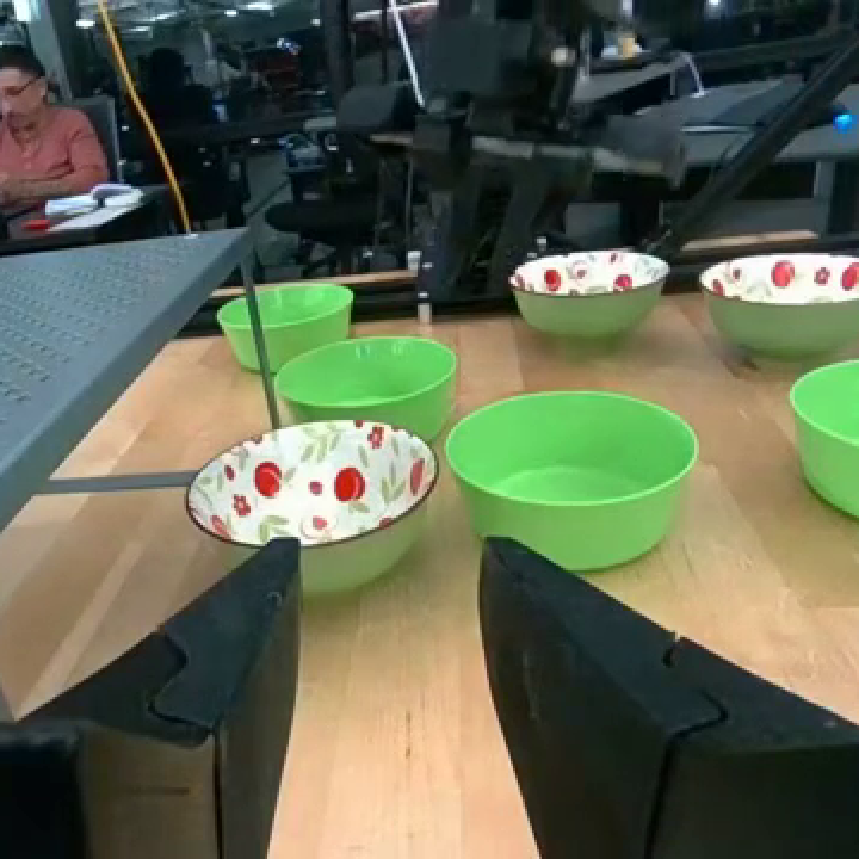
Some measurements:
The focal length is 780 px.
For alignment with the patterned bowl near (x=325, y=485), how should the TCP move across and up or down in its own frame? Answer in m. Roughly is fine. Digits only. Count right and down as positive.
[-0.01, 0.11]
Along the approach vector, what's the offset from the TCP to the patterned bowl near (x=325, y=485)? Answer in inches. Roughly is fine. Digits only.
12
